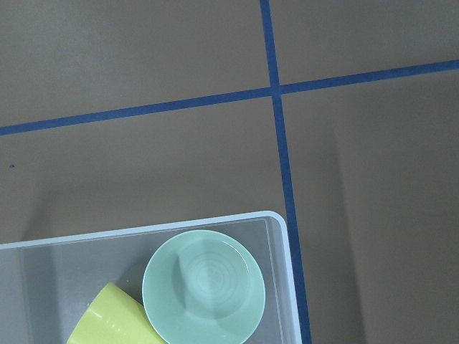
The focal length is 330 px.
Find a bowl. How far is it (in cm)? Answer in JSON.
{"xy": [204, 286], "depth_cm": 35.3}
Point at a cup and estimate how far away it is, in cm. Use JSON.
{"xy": [108, 320], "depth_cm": 32.7}
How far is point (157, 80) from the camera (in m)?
0.377
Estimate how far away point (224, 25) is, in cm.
37.0
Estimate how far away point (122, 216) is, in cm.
37.6
